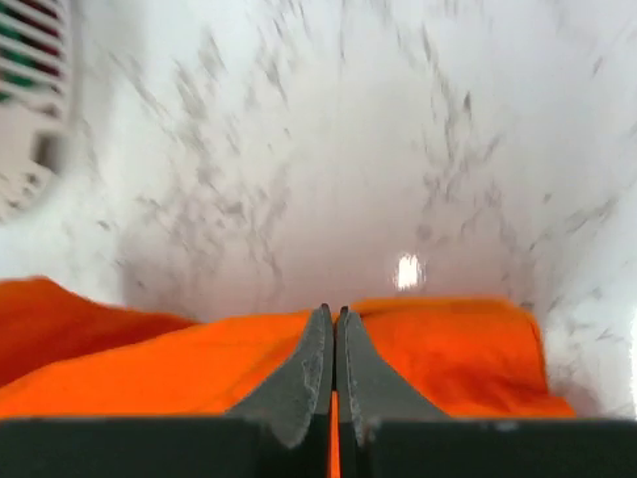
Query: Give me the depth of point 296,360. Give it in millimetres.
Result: about 104 mm
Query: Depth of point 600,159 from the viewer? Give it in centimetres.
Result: about 35.0 cm
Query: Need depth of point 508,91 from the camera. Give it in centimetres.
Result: about 38.2 cm
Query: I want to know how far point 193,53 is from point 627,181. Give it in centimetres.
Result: about 41.9 cm
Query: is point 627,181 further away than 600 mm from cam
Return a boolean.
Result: false
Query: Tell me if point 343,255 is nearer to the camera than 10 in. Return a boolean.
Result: false
